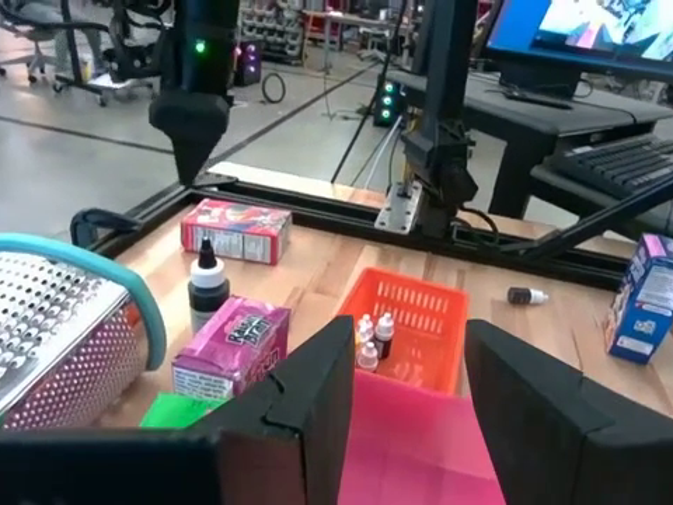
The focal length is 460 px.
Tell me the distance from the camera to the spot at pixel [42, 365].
Roughly 0.284 m.
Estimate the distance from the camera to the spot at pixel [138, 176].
Approximately 2.903 m.
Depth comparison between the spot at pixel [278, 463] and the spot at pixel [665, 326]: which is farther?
The spot at pixel [665, 326] is deeper.
